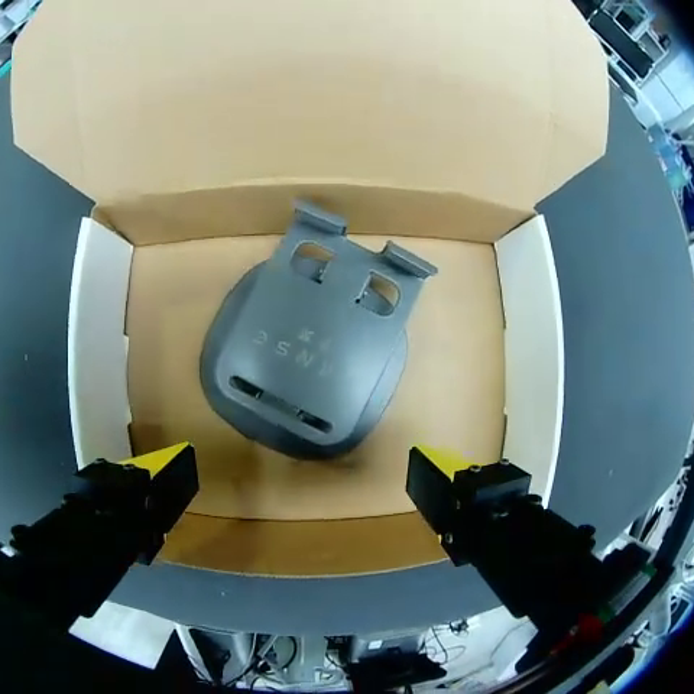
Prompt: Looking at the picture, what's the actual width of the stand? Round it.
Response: Something like 8 cm.

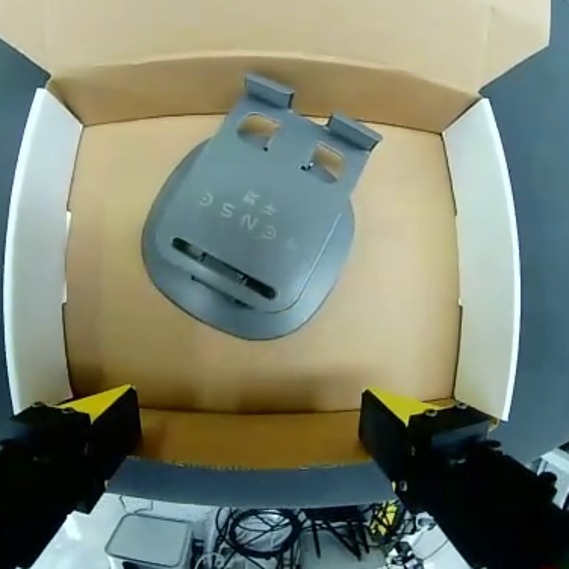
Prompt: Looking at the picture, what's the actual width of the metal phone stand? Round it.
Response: Something like 8 cm.

